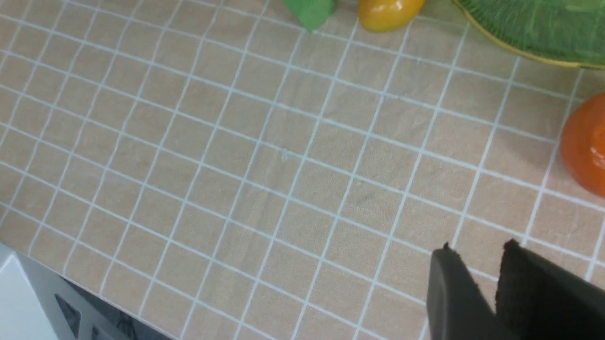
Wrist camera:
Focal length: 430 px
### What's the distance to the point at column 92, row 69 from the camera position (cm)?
46.7 cm.

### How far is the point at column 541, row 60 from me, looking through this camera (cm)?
32.5 cm.

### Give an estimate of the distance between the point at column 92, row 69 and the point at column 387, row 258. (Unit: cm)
36.9 cm.

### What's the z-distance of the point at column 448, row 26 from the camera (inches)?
15.1 in.

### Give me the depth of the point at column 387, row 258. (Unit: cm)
36.0 cm.

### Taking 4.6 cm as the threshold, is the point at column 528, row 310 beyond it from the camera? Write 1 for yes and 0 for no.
1

